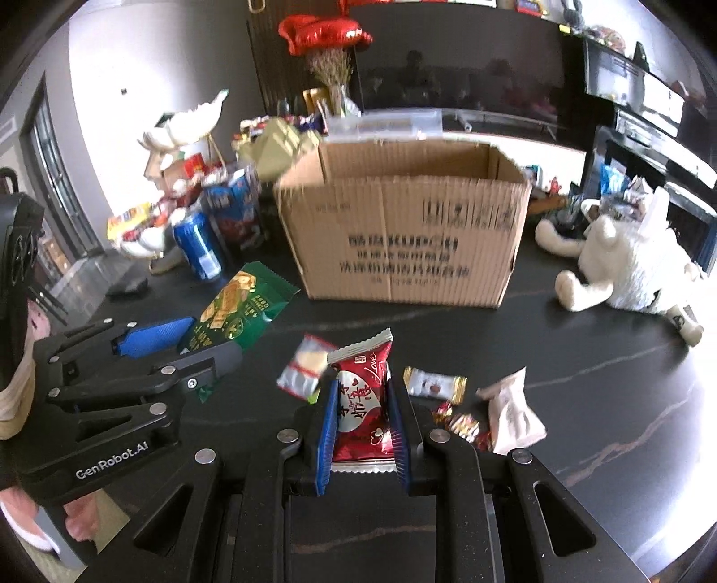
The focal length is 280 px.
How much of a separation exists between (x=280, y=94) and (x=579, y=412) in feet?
6.46

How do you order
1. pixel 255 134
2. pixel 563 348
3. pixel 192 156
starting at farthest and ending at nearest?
pixel 192 156
pixel 255 134
pixel 563 348

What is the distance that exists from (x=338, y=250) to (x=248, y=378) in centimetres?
16.5

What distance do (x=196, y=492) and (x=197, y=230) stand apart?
39.1 cm

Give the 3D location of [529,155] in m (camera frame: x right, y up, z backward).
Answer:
(0.823, 0.756, -1.028)

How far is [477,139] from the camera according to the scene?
104.8cm

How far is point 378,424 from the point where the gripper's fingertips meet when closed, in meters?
0.03

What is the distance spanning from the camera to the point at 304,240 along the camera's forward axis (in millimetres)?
269

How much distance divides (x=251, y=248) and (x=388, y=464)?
1.383 feet

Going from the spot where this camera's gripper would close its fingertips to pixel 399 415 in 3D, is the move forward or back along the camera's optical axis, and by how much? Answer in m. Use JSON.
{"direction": "back", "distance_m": 0.040}

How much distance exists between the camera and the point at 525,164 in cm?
106.9

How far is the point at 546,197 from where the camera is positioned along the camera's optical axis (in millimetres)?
350

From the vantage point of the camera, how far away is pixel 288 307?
1.103 ft

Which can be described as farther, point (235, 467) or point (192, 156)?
point (192, 156)

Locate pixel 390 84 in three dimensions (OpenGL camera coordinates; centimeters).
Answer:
(15.5, 123.5, -114.6)

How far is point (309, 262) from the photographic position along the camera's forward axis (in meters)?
0.29

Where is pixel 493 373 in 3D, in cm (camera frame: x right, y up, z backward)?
(12.6, -6.2, -24.1)

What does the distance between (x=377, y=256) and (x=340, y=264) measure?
1.68 inches

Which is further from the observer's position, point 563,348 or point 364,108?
point 364,108

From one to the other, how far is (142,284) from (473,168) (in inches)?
24.08

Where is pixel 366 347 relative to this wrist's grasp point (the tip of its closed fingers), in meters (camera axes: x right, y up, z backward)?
(0.001, 0.018, 0.000)

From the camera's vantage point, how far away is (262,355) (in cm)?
29.1

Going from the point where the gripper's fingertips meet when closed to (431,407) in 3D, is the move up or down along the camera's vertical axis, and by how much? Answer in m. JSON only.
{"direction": "down", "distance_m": 0.050}

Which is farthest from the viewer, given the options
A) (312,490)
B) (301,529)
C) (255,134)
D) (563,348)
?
(255,134)

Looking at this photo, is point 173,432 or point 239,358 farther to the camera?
point 239,358

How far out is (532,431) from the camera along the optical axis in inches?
7.27

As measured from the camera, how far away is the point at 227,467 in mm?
64
